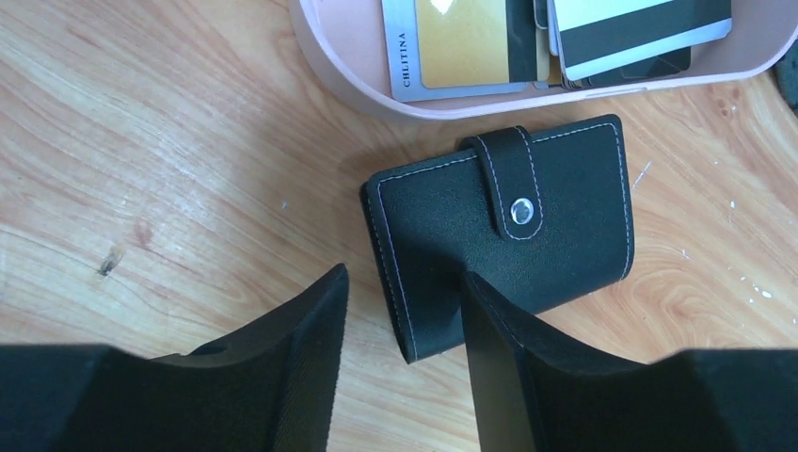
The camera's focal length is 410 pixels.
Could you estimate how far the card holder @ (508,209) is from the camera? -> 5.7 in
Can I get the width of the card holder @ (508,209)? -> 2.9 in
